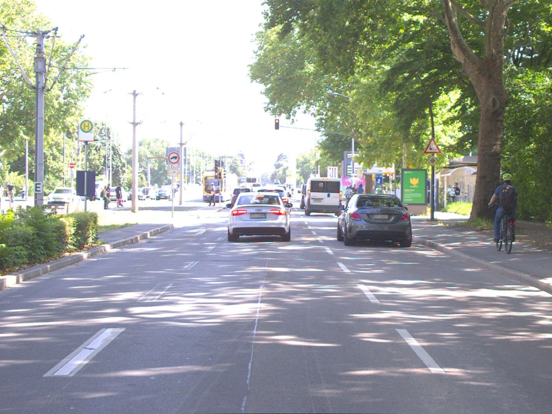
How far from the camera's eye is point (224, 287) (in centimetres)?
1839

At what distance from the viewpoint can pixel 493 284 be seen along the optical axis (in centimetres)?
2052

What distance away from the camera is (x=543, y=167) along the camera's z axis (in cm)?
4543

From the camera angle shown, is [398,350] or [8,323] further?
[8,323]

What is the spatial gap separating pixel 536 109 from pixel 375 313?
30619 mm

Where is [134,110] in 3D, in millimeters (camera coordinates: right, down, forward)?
(-8420, -5718, 70365)

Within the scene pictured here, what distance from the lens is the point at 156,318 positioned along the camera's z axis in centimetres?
1399

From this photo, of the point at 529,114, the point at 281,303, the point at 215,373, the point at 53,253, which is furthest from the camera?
the point at 529,114

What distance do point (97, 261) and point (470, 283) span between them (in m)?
9.55

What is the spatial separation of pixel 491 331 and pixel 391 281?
7.08 m

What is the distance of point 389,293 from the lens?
17749mm

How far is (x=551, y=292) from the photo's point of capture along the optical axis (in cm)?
1900

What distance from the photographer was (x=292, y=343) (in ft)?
38.2

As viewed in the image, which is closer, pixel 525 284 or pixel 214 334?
pixel 214 334

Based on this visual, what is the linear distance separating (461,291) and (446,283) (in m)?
1.57

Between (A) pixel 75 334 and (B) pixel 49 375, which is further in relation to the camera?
(A) pixel 75 334

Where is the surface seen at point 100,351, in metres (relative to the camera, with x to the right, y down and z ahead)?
(-1.65, 1.35, 11.12)

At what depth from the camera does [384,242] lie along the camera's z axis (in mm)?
31866

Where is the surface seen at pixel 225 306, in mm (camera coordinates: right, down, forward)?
(-651, 1280, 15273)

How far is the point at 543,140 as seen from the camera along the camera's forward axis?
42.4 meters

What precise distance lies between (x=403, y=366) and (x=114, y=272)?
12.9 m

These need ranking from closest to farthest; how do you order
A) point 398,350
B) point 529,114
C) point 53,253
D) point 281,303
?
point 398,350
point 281,303
point 53,253
point 529,114

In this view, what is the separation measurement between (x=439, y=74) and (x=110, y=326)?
42.7 metres
